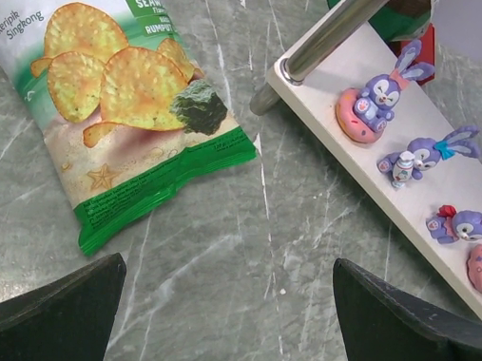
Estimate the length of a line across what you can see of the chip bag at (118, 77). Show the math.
True size ≈ 12.5 cm
Edge pixels: (34, 118), (183, 46)
Apparent size = √((183 - 34)² + (118 - 46)²) = 165 px
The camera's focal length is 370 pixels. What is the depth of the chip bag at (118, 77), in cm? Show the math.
Distance from the camera = focal length · true size / apparent size = 370 · 12.5 / 165 = 28.0 cm
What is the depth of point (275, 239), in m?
0.389
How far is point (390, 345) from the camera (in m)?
0.092
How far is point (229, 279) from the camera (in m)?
0.351
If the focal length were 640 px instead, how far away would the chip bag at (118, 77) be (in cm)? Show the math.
Distance from the camera = focal length · true size / apparent size = 640 · 12.5 / 165 = 48.5 cm
